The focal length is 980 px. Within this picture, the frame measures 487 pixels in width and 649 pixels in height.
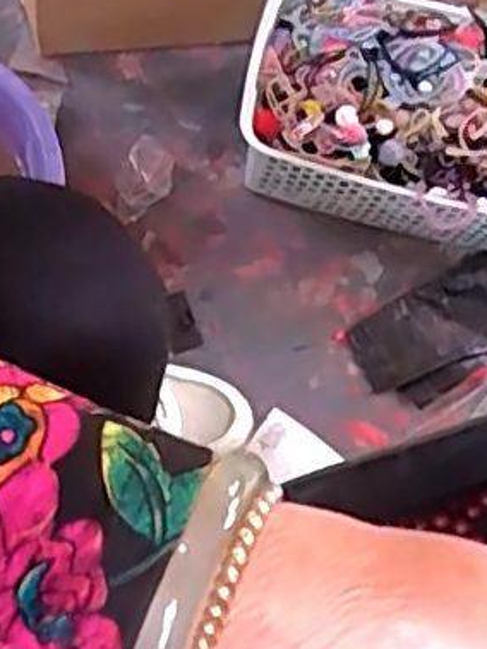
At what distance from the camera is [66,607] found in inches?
10.33

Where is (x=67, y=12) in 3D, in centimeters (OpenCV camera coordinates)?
(-16.0, -28.6, 86.5)

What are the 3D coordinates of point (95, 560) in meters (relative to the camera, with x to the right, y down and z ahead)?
(-0.039, 0.062, 0.260)

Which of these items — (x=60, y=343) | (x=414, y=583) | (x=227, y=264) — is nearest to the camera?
(x=414, y=583)

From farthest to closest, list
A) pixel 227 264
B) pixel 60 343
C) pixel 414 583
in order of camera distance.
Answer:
pixel 227 264 → pixel 60 343 → pixel 414 583

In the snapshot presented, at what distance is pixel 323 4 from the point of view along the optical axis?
87.4cm

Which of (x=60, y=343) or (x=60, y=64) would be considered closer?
(x=60, y=343)

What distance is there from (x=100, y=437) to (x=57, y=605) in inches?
1.81

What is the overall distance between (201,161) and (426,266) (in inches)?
8.76

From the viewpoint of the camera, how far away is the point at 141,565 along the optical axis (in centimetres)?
25.9

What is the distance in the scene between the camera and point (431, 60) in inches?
32.18

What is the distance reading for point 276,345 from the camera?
0.852 m

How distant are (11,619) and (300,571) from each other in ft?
0.258

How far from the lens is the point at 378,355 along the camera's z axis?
0.863 m

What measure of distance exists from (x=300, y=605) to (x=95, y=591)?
53mm

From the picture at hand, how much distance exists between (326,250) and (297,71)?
166 millimetres

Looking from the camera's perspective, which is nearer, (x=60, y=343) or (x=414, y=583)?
(x=414, y=583)

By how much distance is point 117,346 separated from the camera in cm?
38.4

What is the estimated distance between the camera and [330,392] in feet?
2.774

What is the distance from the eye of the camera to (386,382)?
0.857 meters

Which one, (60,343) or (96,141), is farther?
(96,141)

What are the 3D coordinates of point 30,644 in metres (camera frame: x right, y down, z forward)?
(-0.059, 0.088, 0.271)

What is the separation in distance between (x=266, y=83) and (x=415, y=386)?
0.936 ft
